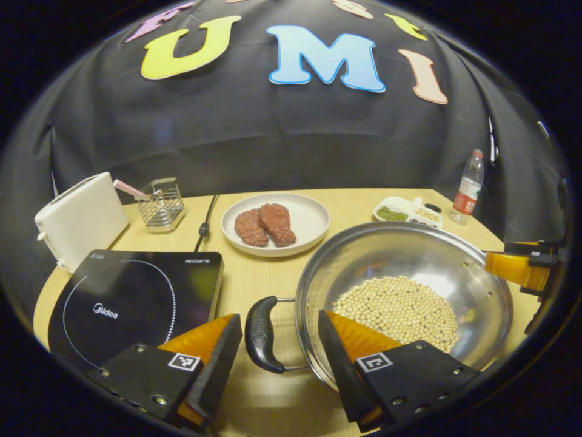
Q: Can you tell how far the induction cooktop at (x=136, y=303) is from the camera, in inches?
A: 5.9 in
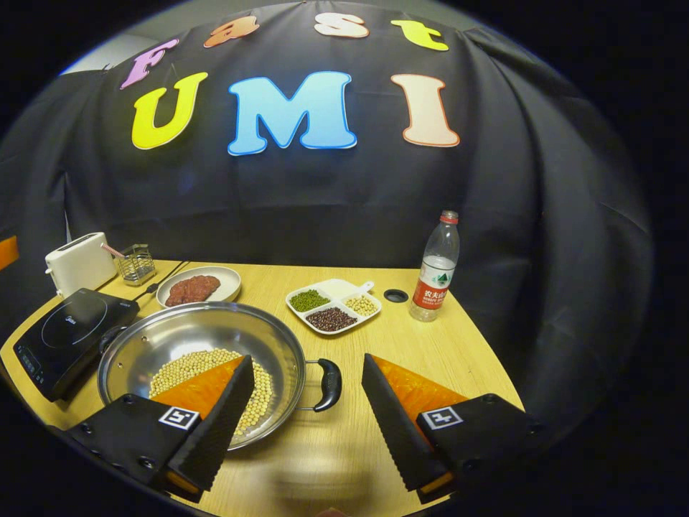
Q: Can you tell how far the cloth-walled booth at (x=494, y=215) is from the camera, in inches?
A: 24.3 in
